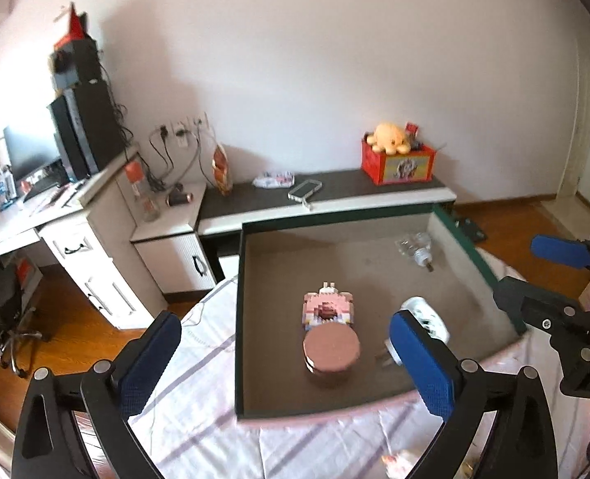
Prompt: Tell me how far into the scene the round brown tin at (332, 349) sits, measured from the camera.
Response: About 18.4 centimetres.

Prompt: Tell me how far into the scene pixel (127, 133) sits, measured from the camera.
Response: About 93.4 centimetres.

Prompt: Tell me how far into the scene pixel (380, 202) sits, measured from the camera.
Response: About 100.1 centimetres.

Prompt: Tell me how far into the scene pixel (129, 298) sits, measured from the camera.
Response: About 86.7 centimetres.

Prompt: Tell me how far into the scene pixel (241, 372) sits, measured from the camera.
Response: About 17.3 centimetres.

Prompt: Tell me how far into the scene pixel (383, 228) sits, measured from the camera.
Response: About 34.2 centimetres.

